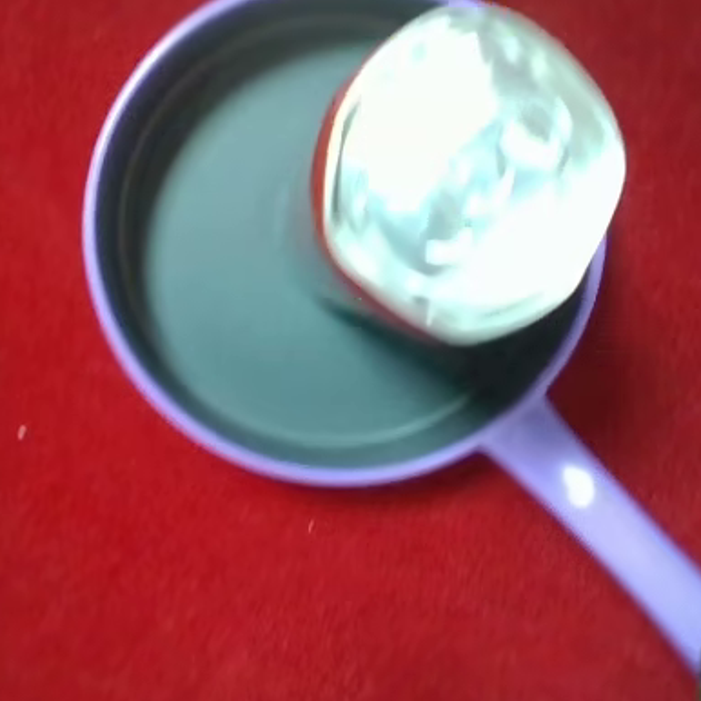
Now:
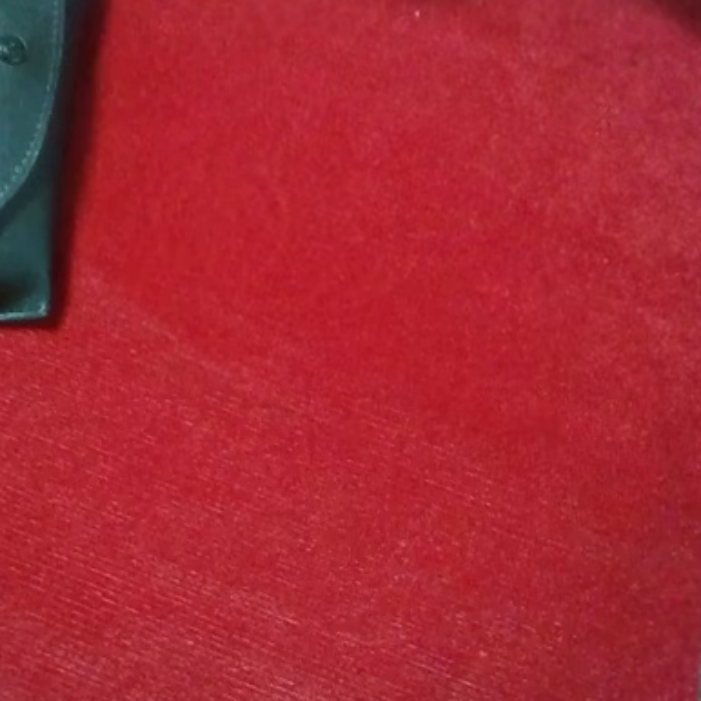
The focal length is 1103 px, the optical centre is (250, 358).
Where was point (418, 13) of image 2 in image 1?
[308, 533]
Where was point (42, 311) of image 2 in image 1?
out of view
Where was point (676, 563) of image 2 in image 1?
out of view
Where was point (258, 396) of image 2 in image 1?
out of view
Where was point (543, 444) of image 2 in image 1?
out of view
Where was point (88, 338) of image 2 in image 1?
out of view
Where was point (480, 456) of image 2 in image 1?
out of view
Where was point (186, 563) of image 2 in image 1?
out of view
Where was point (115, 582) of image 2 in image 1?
out of view
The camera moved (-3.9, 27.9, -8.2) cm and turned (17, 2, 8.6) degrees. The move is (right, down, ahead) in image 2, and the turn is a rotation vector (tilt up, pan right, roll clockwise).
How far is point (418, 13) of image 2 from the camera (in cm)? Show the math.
Same point in image 1: (308, 533)
Lens distortion: small
With the camera's turn undone = (308, 533) rotated by (-17, -2, -8.6) degrees = (327, 885)
Shift in y = 885 - 13 = 872 px
Pixels from centre = 885 - 358 = 527 px
Depth = (focal length · move down - pixels from centre · move ahead) / shift = (1103 · 27.9 - 527 · (-8.2)) / 872 = (30773.7 - (-4321.4)) / 872 = 35095.1 / 872 = 40.2 cm
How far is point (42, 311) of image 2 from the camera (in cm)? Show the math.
Same point in image 1: out of view, so can't triangulate
Depth by eye ≈ 36.8 cm
